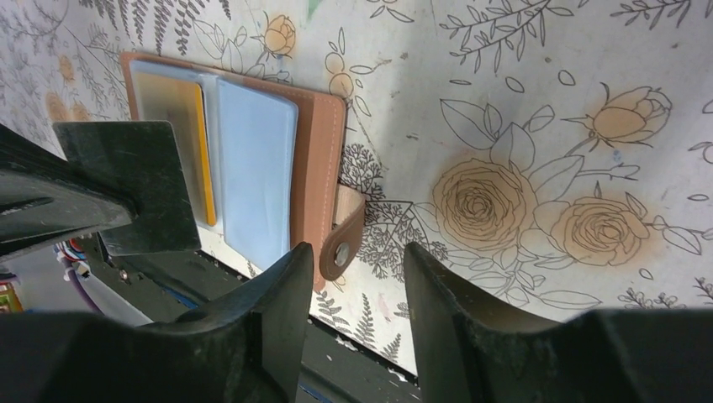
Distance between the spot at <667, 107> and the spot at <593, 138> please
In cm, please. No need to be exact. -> about 2 cm
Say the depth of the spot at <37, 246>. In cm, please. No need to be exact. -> about 19 cm
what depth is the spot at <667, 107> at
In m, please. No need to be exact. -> about 0.11 m
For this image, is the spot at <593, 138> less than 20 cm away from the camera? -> yes
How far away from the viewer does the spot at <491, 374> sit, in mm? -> about 54 mm
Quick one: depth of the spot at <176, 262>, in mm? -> about 294 mm
